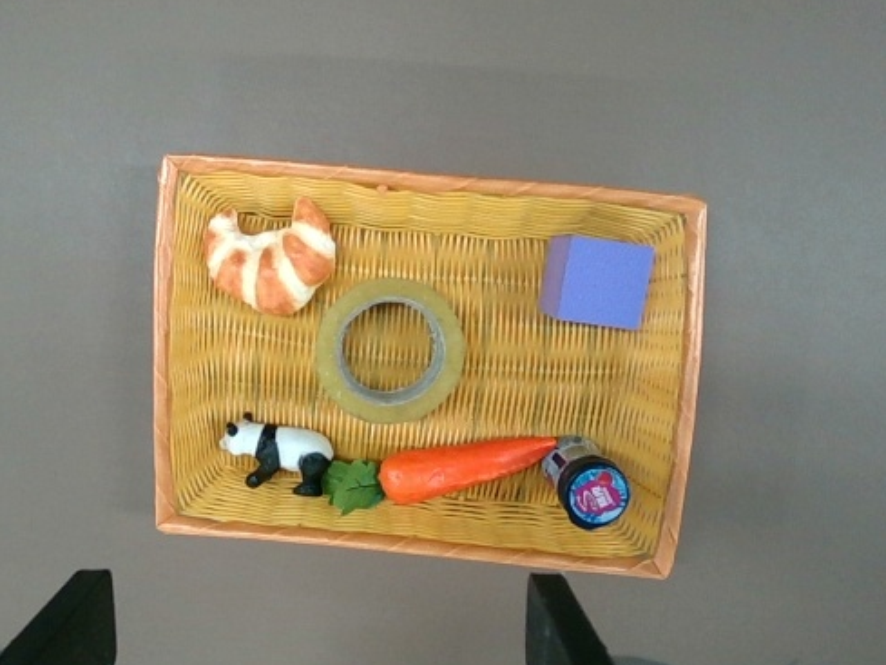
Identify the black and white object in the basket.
It is a small panda figurine.
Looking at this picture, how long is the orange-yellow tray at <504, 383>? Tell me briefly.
I make the orange-yellow tray at <504, 383> about 15.7 inches.
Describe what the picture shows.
A yellow woven basket with an orange rim sits on a grey surface, holding a toy croissant, a roll of tape, a purple block, a panda figurine, a toy carrot and a small jar with a dark lid, with two dark gripper fingers at the bottom edge.
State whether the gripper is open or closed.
Open
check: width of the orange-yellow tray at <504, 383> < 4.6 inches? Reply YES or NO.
NO.
